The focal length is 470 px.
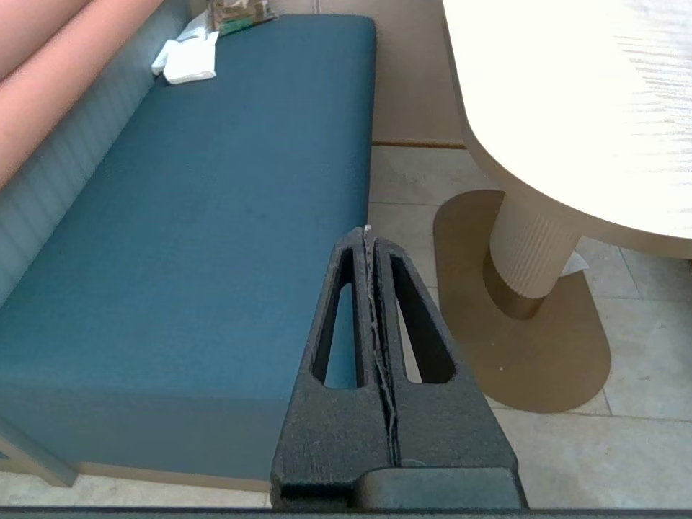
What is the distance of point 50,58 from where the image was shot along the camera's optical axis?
2.126ft

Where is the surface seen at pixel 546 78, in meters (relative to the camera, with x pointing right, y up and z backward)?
(0.206, 0.187, -0.500)

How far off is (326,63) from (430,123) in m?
0.627

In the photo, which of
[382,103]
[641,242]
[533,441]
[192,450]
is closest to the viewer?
[641,242]

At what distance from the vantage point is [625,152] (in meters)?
0.414

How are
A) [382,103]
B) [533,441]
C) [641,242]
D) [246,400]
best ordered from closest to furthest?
[641,242], [246,400], [533,441], [382,103]

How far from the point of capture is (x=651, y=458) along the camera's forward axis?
3.225ft

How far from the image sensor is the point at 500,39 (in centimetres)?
56.5

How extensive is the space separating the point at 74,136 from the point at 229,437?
576 mm

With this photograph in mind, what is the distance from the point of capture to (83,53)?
0.707m

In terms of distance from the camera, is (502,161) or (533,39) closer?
(502,161)

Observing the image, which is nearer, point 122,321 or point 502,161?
point 502,161

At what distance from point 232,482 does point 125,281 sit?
0.410 meters

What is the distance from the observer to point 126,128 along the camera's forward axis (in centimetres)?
93.9

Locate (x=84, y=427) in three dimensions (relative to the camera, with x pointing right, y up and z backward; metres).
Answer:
(-0.379, -0.244, -0.659)

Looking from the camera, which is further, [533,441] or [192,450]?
[533,441]

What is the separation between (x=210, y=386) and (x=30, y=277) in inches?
13.58

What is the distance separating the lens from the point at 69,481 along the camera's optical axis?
850 mm

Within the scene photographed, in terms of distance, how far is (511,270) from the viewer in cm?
111.3

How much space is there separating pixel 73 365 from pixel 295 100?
0.684 meters

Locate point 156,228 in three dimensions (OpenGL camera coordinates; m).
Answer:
(-0.304, 0.049, -0.742)

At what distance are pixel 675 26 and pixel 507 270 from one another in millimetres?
619

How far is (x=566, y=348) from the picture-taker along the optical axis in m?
1.131
